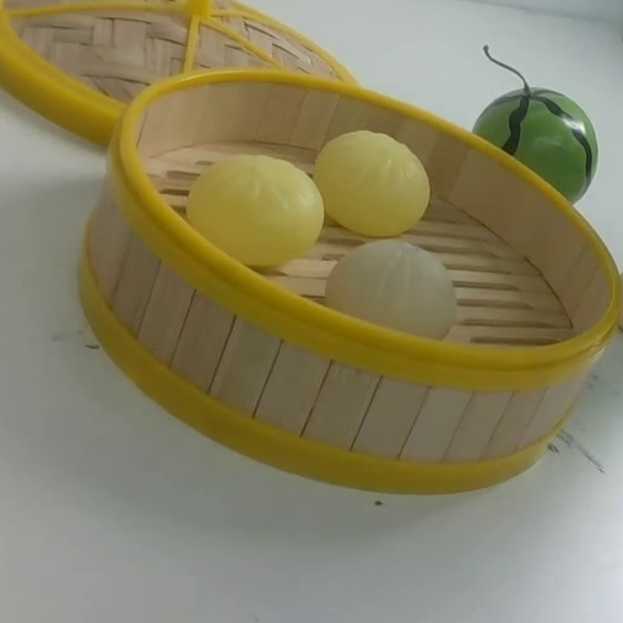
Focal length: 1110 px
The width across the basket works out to 20 cm.
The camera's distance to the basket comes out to 38 cm.
